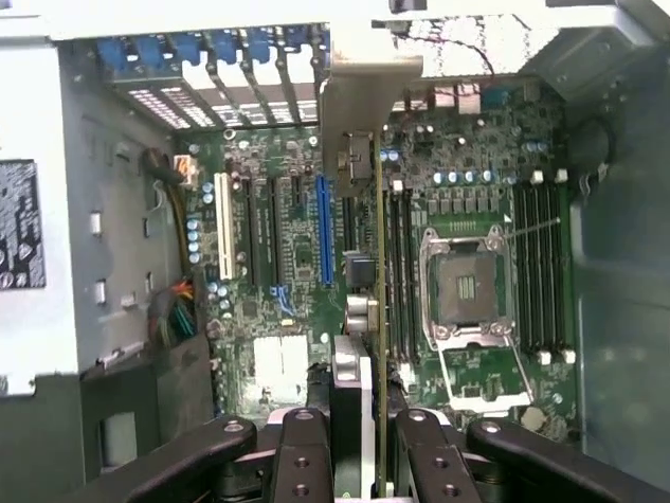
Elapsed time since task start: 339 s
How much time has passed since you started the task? 339 seconds have passed since I started the task.
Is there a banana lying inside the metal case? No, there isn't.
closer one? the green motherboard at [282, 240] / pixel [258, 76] pixel [258, 76]
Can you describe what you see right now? I'm looking down into an open metal computer case with a green circuit board, slots and cables inside, while my black gripper holds a thin card seen edge-on.
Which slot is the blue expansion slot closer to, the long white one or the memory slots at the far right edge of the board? The blue slot is closer to the long white slot, which is to its left.
